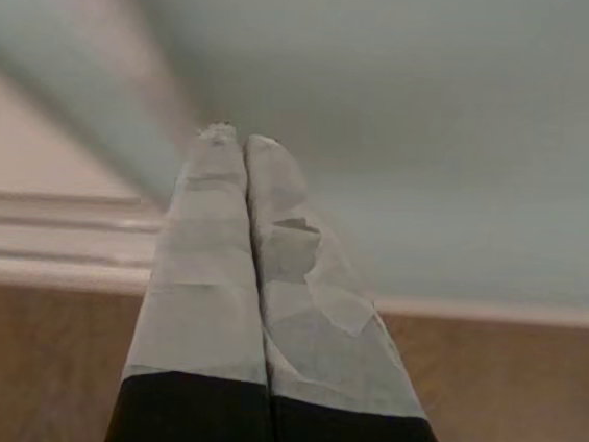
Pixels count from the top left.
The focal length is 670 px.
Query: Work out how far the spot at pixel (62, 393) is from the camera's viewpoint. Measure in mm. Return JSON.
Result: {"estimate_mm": 802}
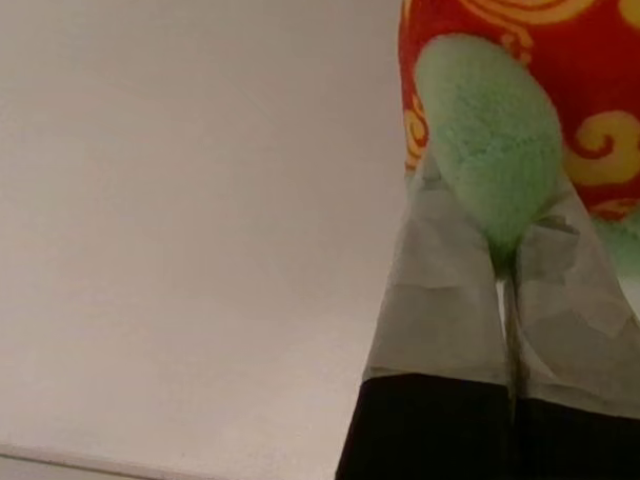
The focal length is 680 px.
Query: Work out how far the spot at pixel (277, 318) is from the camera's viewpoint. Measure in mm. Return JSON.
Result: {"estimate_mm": 185}
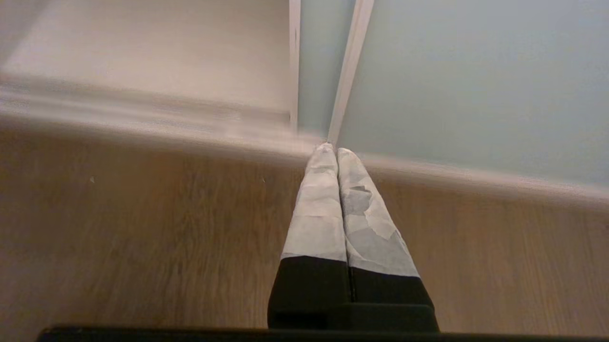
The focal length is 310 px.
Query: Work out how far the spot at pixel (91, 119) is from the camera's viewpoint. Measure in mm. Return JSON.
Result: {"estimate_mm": 716}
